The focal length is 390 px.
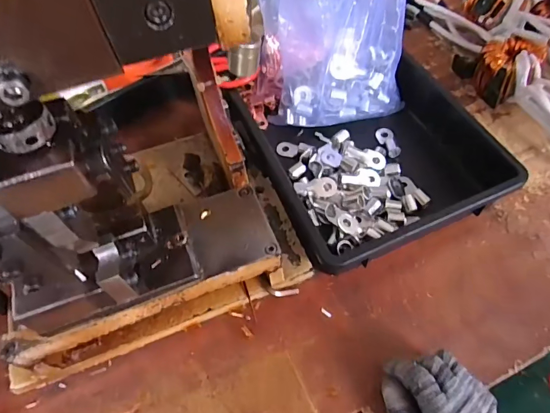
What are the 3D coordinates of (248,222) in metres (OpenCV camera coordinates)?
(-0.024, 0.016, 0.369)

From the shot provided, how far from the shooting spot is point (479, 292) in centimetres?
40.4

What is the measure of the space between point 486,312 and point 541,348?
0.183 ft

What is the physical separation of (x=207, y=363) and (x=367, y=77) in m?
0.389

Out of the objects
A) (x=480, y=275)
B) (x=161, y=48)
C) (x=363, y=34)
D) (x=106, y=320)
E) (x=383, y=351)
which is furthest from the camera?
(x=363, y=34)

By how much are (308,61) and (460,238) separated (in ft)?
0.887

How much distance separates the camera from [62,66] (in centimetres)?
17.0

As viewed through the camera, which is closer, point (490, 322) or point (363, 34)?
point (490, 322)

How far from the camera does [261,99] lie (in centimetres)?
57.1

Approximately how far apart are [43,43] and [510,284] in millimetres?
450

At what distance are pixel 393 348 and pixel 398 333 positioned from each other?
0.62 inches

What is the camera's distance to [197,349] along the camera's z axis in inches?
15.32

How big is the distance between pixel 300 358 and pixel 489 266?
0.757ft

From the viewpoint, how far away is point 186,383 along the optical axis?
1.223ft

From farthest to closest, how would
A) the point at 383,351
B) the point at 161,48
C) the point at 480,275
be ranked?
the point at 480,275
the point at 383,351
the point at 161,48

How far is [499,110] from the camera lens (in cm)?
54.9

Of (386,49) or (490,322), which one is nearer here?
(490,322)

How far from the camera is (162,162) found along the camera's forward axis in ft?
1.669

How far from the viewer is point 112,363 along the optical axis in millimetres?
389

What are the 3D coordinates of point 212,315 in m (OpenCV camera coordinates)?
(-0.062, 0.111, 0.399)

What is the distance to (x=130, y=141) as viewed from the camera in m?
0.587

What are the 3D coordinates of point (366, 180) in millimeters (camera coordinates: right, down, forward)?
(111, -30, 466)

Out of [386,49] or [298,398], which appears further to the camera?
[386,49]
